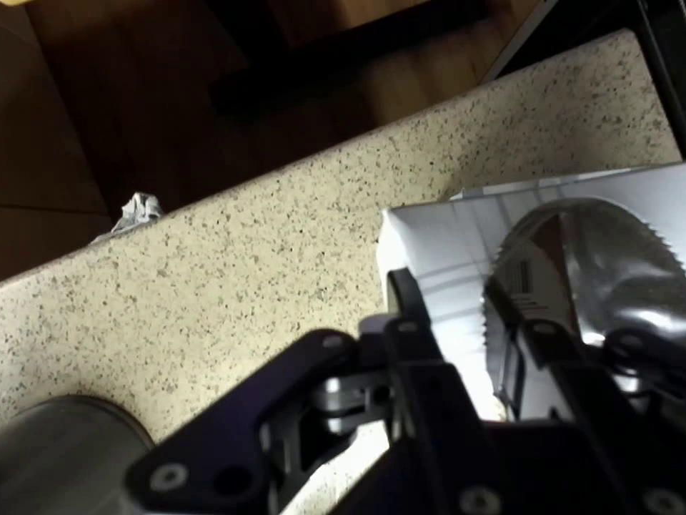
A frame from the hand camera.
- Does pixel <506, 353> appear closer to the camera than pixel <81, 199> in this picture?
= yes
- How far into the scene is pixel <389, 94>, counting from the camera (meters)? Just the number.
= 1.26
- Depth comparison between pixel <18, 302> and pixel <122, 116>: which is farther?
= pixel <122, 116>
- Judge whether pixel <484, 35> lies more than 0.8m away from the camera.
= yes
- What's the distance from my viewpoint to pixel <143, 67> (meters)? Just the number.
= 1.27
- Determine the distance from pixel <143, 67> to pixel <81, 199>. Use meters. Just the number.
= 0.37
